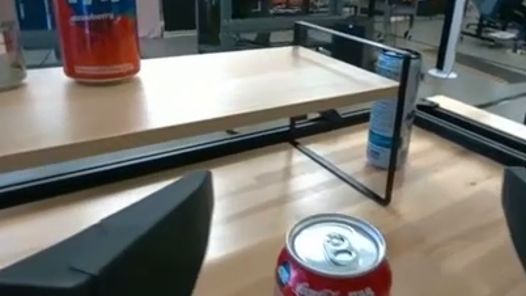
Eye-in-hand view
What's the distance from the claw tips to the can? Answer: It's 11.7 cm.
